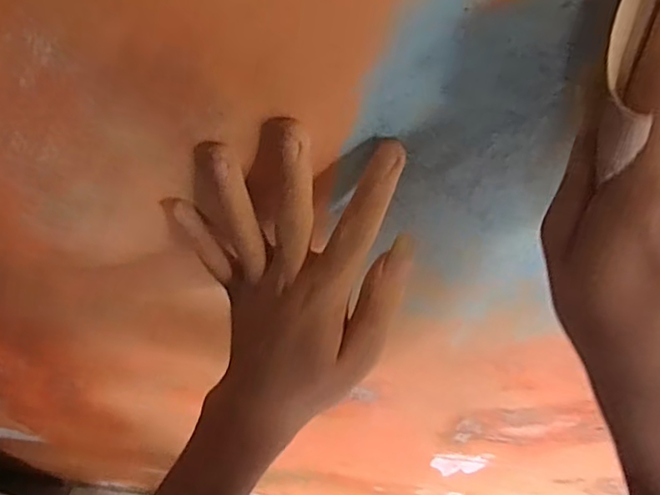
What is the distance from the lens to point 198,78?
0.26 metres

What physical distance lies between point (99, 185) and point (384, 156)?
0.518 ft

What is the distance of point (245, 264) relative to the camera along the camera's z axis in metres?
0.32

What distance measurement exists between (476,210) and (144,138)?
170mm

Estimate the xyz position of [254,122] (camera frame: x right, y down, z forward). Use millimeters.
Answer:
(-35, -55, 275)

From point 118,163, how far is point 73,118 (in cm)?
3.3

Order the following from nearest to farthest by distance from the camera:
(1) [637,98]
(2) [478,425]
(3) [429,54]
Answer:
(1) [637,98]
(3) [429,54]
(2) [478,425]

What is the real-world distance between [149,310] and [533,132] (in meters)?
0.32

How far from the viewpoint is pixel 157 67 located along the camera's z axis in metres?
0.26

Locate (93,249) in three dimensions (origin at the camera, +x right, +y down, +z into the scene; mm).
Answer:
(-158, 2, 388)

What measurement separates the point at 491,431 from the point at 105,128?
50.2 cm

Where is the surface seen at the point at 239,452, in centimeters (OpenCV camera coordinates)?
(-5.2, 11.7, 32.5)

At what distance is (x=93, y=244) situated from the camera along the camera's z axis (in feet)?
1.25

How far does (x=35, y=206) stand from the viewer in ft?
1.13

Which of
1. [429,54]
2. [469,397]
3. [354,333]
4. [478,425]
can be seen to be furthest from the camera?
[478,425]

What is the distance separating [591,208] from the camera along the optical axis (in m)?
0.23

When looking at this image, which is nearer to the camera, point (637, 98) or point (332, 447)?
point (637, 98)

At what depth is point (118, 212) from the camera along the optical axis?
34.6cm

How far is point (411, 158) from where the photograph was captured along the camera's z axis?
29.0 centimetres

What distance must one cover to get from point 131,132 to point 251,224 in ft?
0.24

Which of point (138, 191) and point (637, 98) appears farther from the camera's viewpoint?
point (138, 191)

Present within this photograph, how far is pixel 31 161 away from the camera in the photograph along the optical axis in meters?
0.31

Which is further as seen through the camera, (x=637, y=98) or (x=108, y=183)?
(x=108, y=183)
